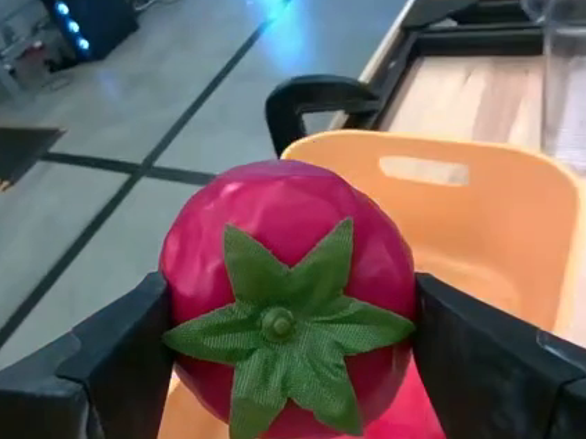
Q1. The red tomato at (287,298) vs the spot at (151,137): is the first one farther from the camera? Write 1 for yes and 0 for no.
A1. 0

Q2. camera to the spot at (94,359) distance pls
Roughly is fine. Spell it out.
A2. Six centimetres.

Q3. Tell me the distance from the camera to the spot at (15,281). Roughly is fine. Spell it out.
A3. One hundred sixty-three centimetres.

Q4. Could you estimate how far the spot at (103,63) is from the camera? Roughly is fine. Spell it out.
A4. Two hundred ninety-three centimetres.

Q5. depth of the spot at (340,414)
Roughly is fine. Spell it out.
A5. Nine centimetres.

